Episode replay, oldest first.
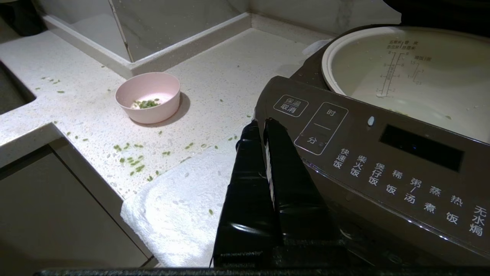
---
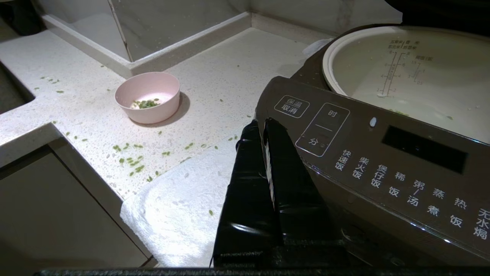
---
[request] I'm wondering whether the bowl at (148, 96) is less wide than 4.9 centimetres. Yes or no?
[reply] no
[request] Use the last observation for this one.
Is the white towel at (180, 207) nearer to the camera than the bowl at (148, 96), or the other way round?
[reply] The white towel is nearer the lens.
